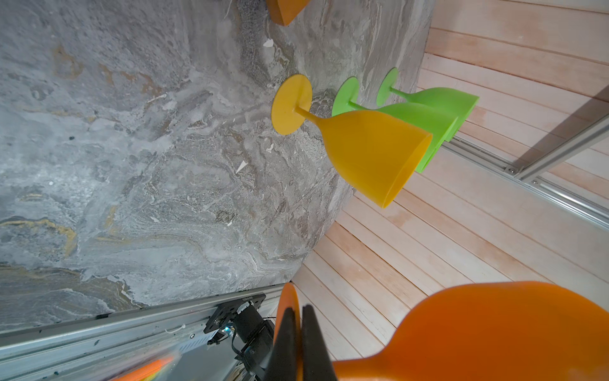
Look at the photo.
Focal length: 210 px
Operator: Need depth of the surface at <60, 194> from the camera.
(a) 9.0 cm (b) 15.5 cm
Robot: (b) 15.5 cm
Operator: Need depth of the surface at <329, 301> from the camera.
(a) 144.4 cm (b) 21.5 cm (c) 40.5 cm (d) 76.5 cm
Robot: (d) 76.5 cm
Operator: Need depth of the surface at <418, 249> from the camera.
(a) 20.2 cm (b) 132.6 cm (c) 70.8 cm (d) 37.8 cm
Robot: (c) 70.8 cm
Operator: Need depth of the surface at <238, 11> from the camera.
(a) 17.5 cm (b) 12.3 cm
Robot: (a) 17.5 cm
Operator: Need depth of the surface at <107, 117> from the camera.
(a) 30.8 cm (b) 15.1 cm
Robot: (b) 15.1 cm
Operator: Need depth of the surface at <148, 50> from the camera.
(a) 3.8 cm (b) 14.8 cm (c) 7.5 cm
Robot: (b) 14.8 cm
